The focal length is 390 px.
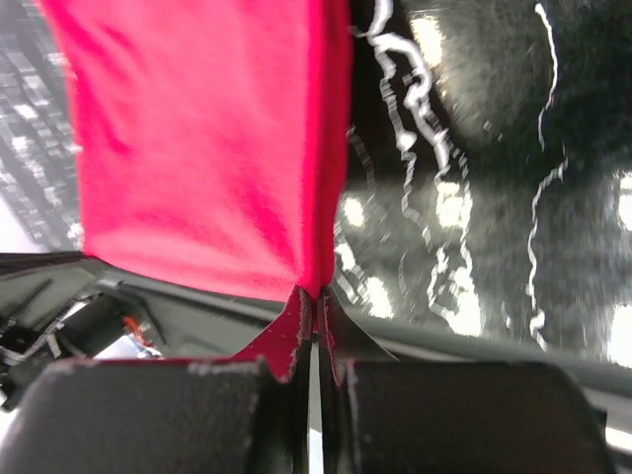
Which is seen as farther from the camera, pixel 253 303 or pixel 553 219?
pixel 253 303

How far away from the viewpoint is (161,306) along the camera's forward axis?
17.21 inches

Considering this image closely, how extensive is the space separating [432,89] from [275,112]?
0.066 metres

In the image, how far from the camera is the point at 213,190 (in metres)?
0.198

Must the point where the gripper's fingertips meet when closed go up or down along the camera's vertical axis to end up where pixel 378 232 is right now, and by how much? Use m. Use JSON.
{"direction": "up", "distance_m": 0.024}

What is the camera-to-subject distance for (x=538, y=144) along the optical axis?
0.132 metres

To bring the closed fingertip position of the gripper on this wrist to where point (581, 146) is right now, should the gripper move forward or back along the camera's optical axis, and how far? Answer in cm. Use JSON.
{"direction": "back", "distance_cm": 2.4}

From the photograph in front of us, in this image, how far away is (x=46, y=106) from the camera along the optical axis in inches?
13.55

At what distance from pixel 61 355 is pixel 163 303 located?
142 millimetres

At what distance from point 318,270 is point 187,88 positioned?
4.71 inches

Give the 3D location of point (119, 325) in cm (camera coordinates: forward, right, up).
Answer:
(51.0, -26.6, -11.2)

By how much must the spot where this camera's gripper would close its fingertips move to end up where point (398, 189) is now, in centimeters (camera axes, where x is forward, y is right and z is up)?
(2.5, 3.7, 4.3)

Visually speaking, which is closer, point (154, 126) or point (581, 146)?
point (581, 146)

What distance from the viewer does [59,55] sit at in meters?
0.286

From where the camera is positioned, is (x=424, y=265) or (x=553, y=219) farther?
(x=424, y=265)

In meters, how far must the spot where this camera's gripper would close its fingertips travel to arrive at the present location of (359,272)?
0.073

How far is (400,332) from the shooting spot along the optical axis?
22.5 centimetres

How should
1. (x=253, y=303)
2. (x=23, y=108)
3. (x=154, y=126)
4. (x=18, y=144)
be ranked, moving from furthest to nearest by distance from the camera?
(x=18, y=144) → (x=23, y=108) → (x=253, y=303) → (x=154, y=126)

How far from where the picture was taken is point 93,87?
0.780 feet

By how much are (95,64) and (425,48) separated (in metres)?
0.200

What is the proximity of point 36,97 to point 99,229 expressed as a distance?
0.624 ft

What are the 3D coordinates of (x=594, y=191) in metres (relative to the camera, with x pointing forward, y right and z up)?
(0.129, 0.093, 0.017)

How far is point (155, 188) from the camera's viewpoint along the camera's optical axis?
225 millimetres

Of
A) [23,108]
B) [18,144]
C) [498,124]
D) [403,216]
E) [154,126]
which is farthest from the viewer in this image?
[18,144]

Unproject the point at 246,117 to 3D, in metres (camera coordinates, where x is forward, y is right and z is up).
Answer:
(0.179, -0.034, 0.058)

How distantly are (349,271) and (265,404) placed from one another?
0.185 meters

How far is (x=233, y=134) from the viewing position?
0.186 m
